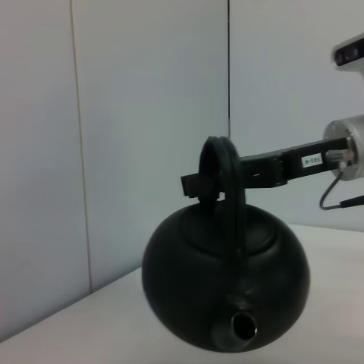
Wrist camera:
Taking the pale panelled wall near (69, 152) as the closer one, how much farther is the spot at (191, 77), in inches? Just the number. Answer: 8.4
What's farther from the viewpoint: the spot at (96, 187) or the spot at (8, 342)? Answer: spot at (96, 187)
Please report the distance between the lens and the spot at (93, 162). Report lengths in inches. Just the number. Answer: 23.0
